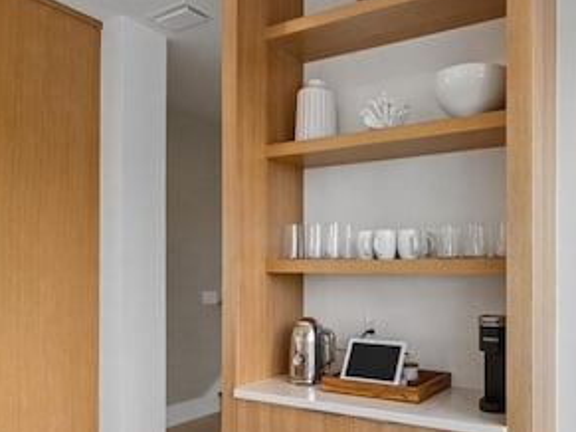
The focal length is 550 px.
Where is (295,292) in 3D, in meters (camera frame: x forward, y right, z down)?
(2.21, 0.05, 0.31)

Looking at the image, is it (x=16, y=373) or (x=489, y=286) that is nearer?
(x=489, y=286)

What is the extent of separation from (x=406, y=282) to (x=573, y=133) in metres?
0.78

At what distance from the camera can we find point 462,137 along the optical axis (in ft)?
5.51

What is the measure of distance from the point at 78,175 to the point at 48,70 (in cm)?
52

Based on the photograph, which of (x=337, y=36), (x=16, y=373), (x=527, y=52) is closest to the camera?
(x=527, y=52)

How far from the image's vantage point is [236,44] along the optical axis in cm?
207

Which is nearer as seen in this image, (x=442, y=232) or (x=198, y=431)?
(x=442, y=232)

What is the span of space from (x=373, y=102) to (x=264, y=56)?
17.3 inches

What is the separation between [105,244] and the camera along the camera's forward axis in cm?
329

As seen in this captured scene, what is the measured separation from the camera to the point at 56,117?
319 cm

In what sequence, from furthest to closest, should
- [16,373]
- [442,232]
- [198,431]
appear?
[198,431], [16,373], [442,232]

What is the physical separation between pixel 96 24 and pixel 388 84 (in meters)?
1.94

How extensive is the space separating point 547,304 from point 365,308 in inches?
29.9

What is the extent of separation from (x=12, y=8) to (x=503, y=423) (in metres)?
2.92

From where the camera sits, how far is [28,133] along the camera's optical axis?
3.08m

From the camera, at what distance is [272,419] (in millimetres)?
1847

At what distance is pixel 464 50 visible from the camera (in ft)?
6.19

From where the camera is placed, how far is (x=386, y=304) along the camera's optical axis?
6.65 ft

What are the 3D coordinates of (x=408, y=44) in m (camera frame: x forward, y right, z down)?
(2.04, 0.46, -0.62)

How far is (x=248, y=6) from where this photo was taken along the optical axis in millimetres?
2140

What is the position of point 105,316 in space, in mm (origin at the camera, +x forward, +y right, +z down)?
(3249, -941, 563)

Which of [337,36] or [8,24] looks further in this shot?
[8,24]
